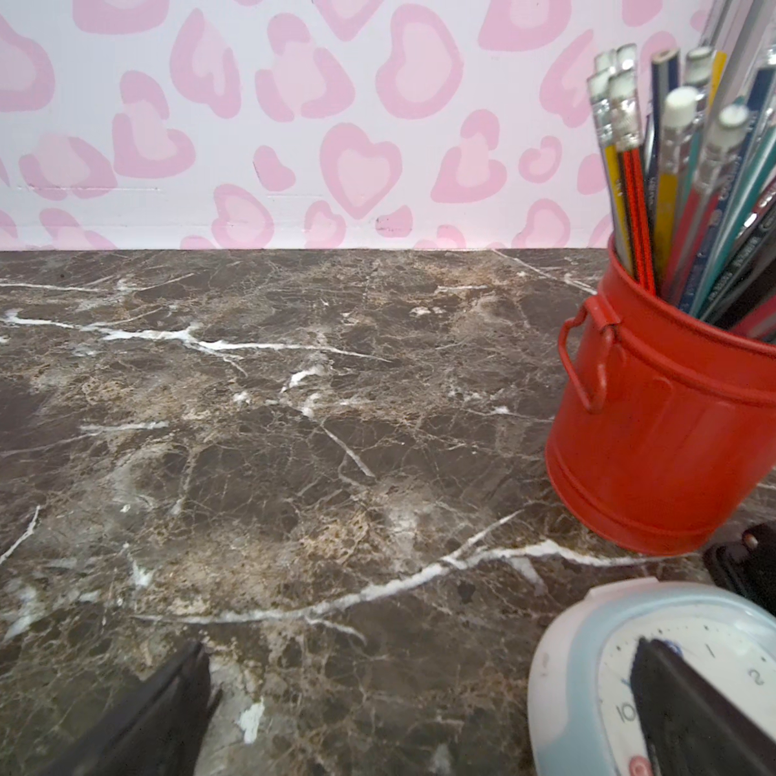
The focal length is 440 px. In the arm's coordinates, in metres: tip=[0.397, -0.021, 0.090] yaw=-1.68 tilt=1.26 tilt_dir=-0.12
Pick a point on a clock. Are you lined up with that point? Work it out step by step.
Clock: pixel (577, 657)
Where the gripper would land if it went straight down: (417, 725)
Offset right in the picture ≈ 0.051 m
Offset up in the picture ≈ 0.012 m
Picture right, in the arm's axes = (cos(yaw), sin(yaw)) = (cos(-1.68), sin(-1.68)) = (-0.109, -0.994)
Picture up, in the arm's axes = (-sin(yaw), cos(yaw)) = (0.994, -0.109)
Move = offset right × picture right + offset up × picture up = 0.051 × (-0.109, -0.994) + 0.012 × (0.994, -0.109) = (0.006, -0.052) m
New position = tip + move = (0.397, -0.021) + (0.006, -0.052) = (0.403, -0.073) m
Length of the move = √(0.006² + (-0.052)²) = 0.052 m
Lined up (within 0.02 m)? 0.052 ≥ 0.02, so no
